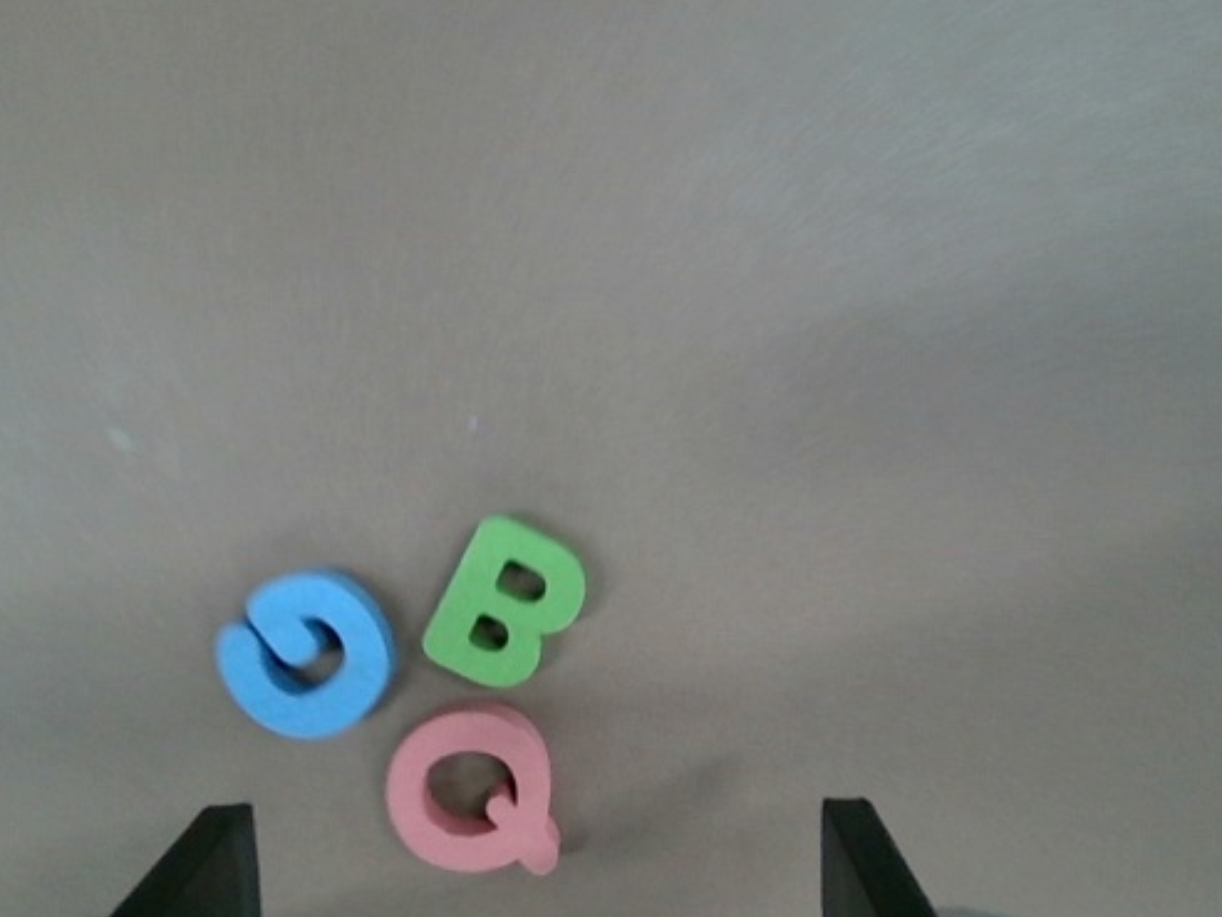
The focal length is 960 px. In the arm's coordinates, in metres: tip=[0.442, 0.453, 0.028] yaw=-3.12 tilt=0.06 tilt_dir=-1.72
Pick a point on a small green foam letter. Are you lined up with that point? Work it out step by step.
Small green foam letter: pixel (516, 591)
Going straight down, the gripper lands at: (545, 768)
Gap right in the picture ≈ -0.005 m
Gap up in the picture ≈ 0.034 m
Picture right, in the arm's axes = (cos(yaw), sin(yaw)) = (cos(-3.12), sin(-3.12)) = (-1.000, -0.022)
Picture up, in the arm's axes = (-sin(yaw), cos(yaw)) = (0.022, -1.000)
Move = gap right × picture right + gap up × picture up = -0.005 × (-1.000, -0.022) + 0.034 × (0.022, -1.000) = (0.006, -0.034) m
Goal = tip + move = (0.442, 0.453) + (0.006, -0.034) = (0.448, 0.419) m
Distance to move = √(0.006² + (-0.034)²) = 0.035 m
Lined up (within 0.02 m)? 0.035 ≥ 0.02, so no
